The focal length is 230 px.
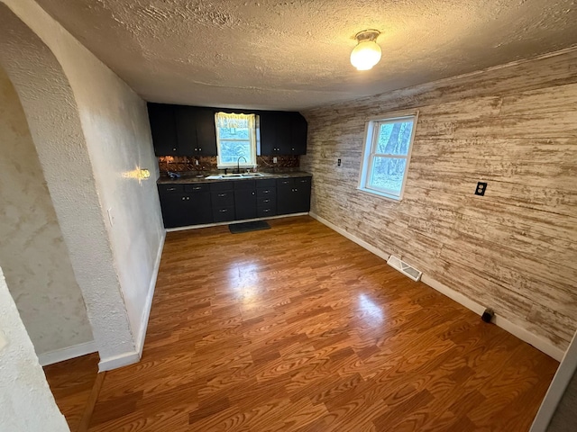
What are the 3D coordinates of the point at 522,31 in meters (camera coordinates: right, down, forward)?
(1.22, -0.96, 1.18)

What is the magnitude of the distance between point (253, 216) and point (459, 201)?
10.6 ft

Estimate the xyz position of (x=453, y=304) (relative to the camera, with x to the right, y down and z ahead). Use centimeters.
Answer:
(165, 88, 226)

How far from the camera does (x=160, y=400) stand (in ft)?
4.67

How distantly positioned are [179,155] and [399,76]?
3541 millimetres

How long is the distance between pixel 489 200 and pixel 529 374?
4.29ft

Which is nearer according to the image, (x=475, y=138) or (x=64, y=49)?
(x=64, y=49)

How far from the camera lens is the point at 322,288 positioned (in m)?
2.47

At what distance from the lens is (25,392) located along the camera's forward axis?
19.8 inches

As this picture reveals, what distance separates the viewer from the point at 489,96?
6.15 feet

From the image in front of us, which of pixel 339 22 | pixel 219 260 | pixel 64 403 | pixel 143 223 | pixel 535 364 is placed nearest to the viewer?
pixel 339 22

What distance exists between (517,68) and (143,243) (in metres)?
3.44

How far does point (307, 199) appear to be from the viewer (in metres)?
4.81

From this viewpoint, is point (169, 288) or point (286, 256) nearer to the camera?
point (169, 288)

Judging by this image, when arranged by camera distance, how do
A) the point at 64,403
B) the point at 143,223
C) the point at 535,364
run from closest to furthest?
the point at 64,403 → the point at 535,364 → the point at 143,223

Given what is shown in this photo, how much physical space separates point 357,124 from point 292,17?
252 centimetres

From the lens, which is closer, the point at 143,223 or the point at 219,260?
the point at 143,223

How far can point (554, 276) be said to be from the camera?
1.65 metres

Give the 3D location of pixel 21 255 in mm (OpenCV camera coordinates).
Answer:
(-1635, 240, 1390)

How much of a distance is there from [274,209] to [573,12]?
3983 mm

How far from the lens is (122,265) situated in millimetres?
1552

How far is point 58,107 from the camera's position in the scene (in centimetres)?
110

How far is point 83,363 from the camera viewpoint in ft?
5.40
